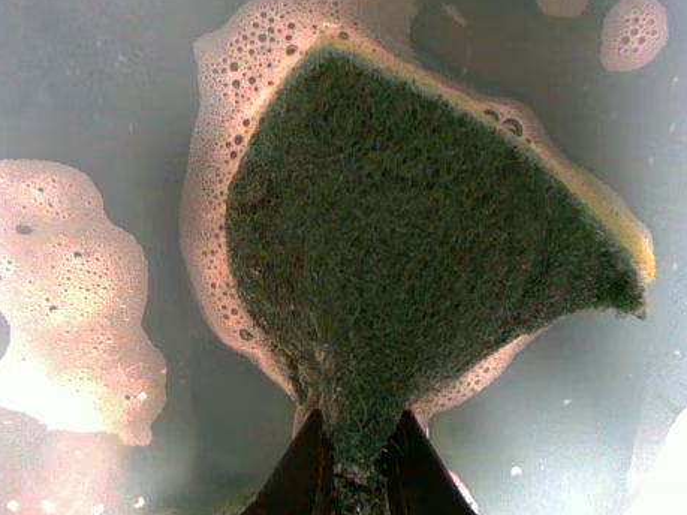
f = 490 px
(1) the depth at the sponge at column 400, row 261?
[1] 1.7cm [2] 3.6cm [3] 7.9cm [4] 17.3cm
Solution: [3] 7.9cm
(2) Estimate how far from the lens pixel column 169, row 316 is.
[1] 5.4cm [2] 8.9cm
Solution: [2] 8.9cm
(3) What's the depth to pixel column 605, row 57?
[1] 20.6cm [2] 8.2cm [3] 32.6cm [4] 13.0cm
Solution: [2] 8.2cm
(4) Let me know the depth of pixel column 548, row 243.
[1] 13.8cm [2] 4.6cm [3] 2.7cm [4] 8.0cm
Solution: [4] 8.0cm
(5) 5cm — is pixel column 246, row 324 closer than that to the camera?
[1] No [2] Yes
Solution: [1] No
